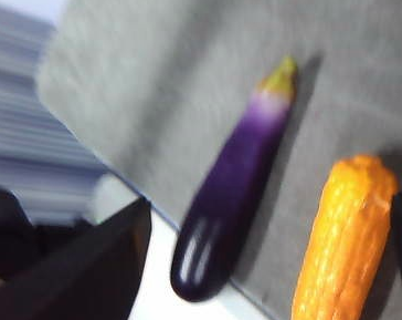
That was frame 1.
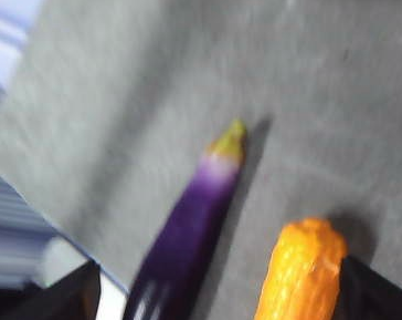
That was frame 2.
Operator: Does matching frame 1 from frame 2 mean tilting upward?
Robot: no
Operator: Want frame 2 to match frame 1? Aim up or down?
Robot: down
